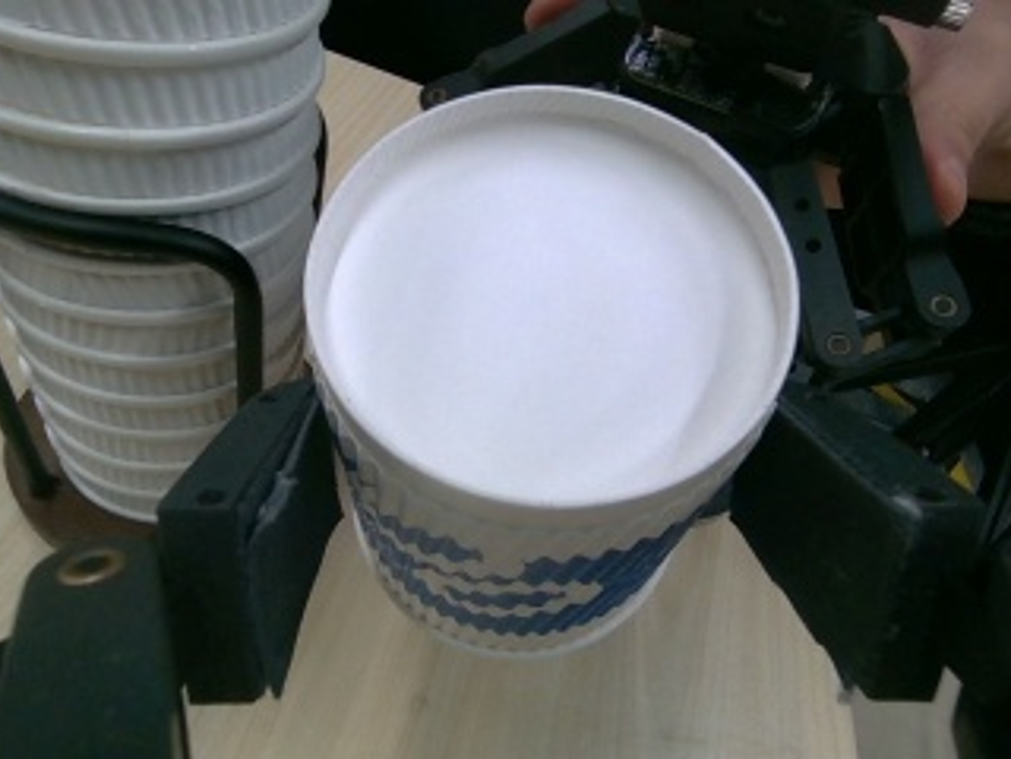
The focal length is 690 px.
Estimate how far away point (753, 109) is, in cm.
15.6
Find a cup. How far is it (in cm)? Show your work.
Location: (551, 276)
Edges: (325, 211), (718, 488)
Size in pixels = √((718 - 325)² + (488 - 211)²) = 481 px
Real size ≈ 5.4 cm
Distance = focal length × real size / size in pixels = 690 × 5.4 / 481 = 7.7 cm
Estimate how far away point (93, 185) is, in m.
0.125
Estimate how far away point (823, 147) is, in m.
0.160
